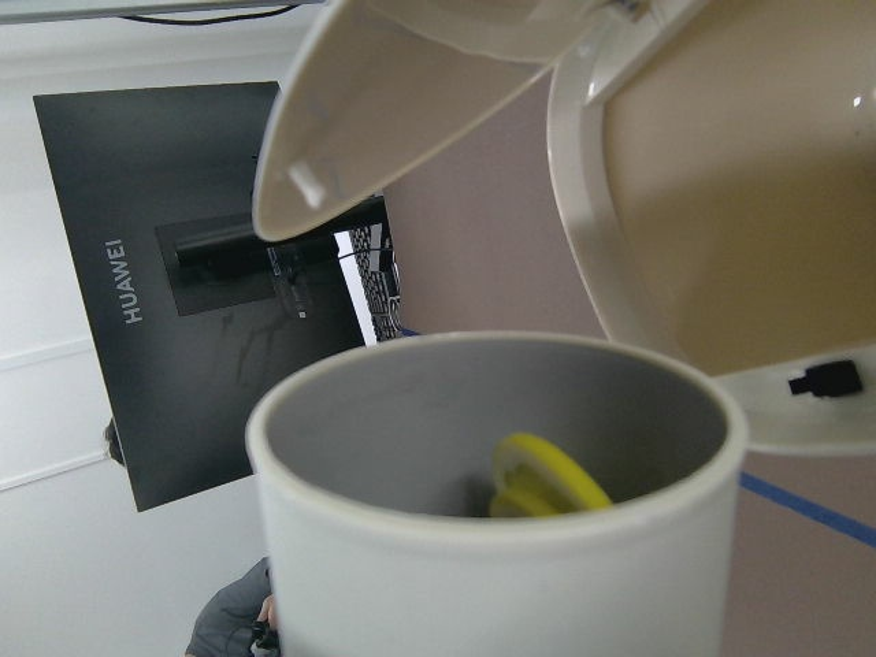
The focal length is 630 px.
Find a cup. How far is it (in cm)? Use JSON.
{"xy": [372, 444], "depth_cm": 14.3}
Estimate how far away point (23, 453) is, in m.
2.29
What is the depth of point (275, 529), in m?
0.10
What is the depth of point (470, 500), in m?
0.15
